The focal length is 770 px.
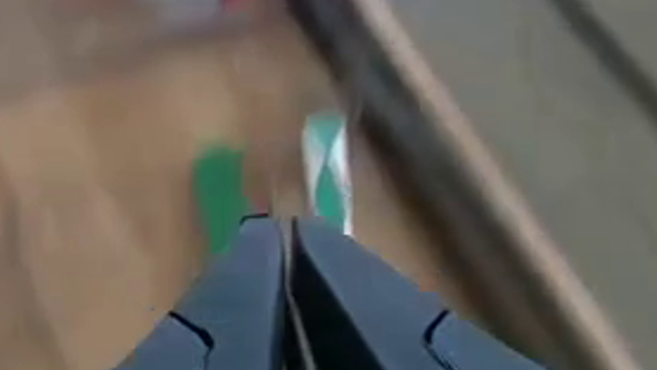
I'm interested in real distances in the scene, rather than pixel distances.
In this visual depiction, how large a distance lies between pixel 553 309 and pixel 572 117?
133.1 centimetres

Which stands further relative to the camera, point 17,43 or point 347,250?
point 17,43

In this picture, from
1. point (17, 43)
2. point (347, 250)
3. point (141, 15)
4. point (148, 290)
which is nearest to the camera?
point (347, 250)

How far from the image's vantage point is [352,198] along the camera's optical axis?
271 millimetres

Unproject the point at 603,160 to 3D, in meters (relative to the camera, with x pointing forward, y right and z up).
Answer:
(1.486, 0.495, 0.049)

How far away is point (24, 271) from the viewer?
233 mm

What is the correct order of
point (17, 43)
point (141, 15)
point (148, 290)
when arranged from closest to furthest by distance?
point (148, 290) < point (17, 43) < point (141, 15)

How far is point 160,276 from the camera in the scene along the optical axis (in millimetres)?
244

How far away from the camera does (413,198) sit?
10.80 inches

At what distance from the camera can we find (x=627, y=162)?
1.497 m

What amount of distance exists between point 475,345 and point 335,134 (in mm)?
207

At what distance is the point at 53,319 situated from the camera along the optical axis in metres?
0.229

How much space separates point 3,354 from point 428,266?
0.138 meters

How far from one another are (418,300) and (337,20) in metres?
0.226

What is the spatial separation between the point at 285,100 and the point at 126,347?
10.8 cm

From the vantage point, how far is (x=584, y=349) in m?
0.252

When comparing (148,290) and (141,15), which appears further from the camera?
(141,15)

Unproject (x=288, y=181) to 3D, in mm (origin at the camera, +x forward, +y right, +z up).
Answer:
(264, -14, 2)

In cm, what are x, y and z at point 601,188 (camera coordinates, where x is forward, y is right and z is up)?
(144.7, 47.6, -0.3)

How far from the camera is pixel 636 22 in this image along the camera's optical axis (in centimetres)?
171.0

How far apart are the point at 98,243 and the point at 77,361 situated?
3.9cm

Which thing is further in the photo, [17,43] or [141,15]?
[141,15]

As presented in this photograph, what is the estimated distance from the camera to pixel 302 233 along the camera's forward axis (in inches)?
3.87
